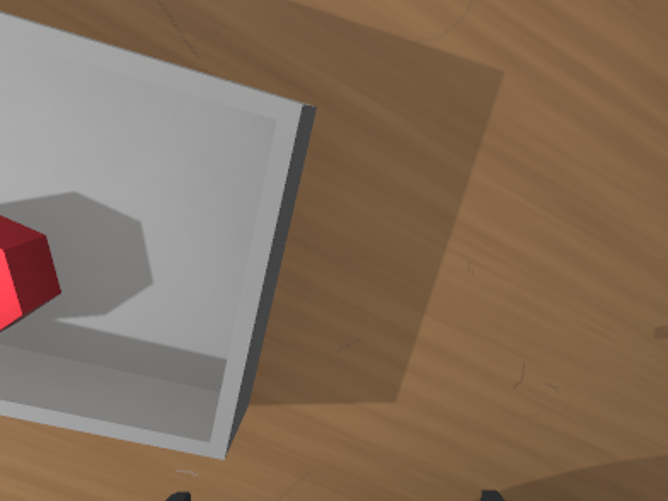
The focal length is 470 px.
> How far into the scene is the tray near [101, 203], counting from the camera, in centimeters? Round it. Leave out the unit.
15
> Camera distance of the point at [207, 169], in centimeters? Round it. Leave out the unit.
14
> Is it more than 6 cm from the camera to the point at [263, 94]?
yes
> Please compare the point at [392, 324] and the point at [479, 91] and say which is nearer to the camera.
point at [479, 91]
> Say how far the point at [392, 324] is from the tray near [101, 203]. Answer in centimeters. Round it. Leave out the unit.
10
